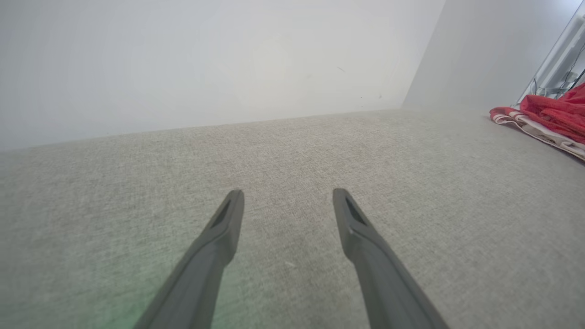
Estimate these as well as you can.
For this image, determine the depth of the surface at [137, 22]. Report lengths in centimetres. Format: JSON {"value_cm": 28}
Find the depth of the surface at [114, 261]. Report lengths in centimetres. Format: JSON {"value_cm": 9}
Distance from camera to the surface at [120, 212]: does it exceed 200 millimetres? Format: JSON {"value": false}
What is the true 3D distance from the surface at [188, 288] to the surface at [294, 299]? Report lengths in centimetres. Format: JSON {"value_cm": 4}
